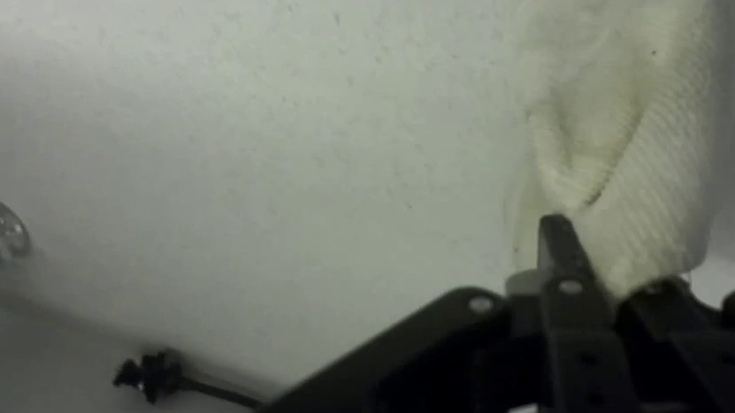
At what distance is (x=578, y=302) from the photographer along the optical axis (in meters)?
0.120

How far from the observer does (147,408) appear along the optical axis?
26.29 inches

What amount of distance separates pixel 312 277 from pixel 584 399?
0.457 meters

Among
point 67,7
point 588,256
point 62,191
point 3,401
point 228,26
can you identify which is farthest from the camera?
point 3,401

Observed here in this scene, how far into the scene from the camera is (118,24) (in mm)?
458

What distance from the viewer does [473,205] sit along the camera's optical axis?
1.412 ft

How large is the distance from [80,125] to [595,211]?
1.577ft

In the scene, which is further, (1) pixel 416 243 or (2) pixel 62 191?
(2) pixel 62 191

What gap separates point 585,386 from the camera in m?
0.090

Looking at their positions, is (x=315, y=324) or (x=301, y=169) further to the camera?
(x=315, y=324)

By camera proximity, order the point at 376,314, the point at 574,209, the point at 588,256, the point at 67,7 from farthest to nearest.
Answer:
the point at 376,314
the point at 67,7
the point at 574,209
the point at 588,256

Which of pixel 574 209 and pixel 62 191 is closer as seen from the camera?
pixel 574 209

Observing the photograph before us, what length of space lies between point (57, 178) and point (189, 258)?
131mm

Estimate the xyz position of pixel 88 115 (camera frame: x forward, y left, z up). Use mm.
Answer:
(526, 212, 71)

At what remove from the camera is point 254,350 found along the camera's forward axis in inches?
24.93

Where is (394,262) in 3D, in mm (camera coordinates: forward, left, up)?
(491, -21, -42)

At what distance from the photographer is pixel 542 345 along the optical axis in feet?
0.383

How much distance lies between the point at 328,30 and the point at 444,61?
7.4cm

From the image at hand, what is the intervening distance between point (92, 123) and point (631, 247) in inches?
19.06

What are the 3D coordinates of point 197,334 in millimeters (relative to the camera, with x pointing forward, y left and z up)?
(652, 159, -122)

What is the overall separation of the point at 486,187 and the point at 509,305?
0.302 m

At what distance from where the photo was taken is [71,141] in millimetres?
552

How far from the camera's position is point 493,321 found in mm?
116
